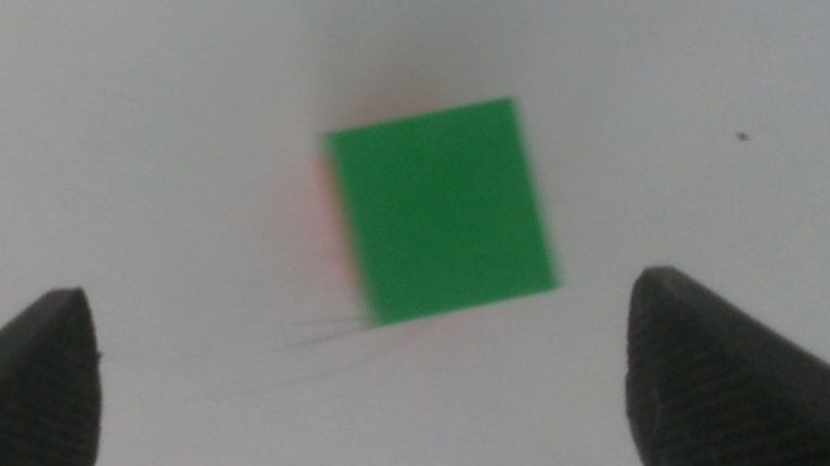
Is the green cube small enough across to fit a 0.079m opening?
Yep
